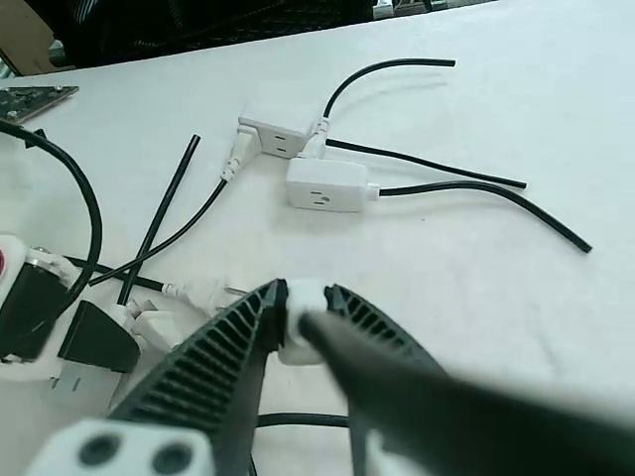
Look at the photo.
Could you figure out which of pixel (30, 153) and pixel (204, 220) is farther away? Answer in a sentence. It's pixel (30, 153).
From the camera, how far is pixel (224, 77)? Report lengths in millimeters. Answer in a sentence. That's 383 millimeters.
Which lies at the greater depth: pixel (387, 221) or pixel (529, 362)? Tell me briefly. Looks like pixel (387, 221).
